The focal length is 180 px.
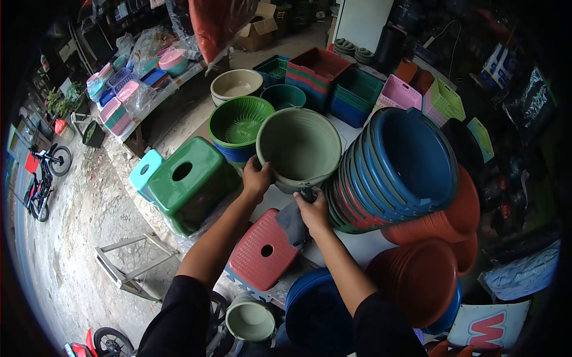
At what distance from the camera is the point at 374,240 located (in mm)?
885

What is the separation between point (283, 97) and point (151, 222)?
4.864ft

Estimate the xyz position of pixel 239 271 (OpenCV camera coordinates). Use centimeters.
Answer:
(-15.6, 29.6, 53.6)

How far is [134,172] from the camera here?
28.86 inches

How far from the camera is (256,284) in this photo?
1.709 feet

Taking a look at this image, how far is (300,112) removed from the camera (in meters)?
0.551

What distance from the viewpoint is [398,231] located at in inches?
25.78

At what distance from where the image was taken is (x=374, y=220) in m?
0.468

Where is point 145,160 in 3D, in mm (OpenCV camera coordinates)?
(-770, -111, 773)

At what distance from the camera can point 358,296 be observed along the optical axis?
0.301 m

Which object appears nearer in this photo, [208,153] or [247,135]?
[208,153]

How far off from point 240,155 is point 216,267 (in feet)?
1.886

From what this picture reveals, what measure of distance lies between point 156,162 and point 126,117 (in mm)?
1013

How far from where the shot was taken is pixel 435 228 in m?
0.453

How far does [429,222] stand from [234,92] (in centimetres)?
125.2

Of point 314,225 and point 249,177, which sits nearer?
point 314,225

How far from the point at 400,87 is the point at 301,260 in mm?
1250

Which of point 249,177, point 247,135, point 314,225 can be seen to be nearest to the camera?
point 314,225

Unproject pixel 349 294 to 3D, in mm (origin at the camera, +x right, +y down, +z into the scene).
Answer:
(130, 240, 317)

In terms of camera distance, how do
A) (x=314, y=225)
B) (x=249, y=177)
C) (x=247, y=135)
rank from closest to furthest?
(x=314, y=225) → (x=249, y=177) → (x=247, y=135)

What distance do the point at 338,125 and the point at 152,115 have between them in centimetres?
197.5

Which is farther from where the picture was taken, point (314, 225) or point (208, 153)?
point (208, 153)

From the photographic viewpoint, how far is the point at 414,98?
954 mm
